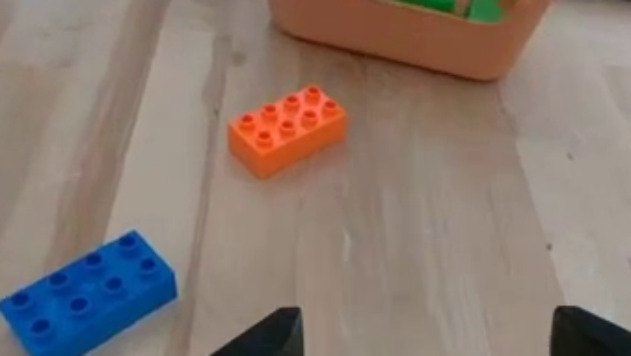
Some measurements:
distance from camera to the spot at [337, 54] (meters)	0.44
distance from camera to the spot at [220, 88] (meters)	0.39
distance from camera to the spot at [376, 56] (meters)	0.44
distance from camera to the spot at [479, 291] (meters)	0.30
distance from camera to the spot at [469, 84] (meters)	0.43
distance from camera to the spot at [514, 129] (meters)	0.40
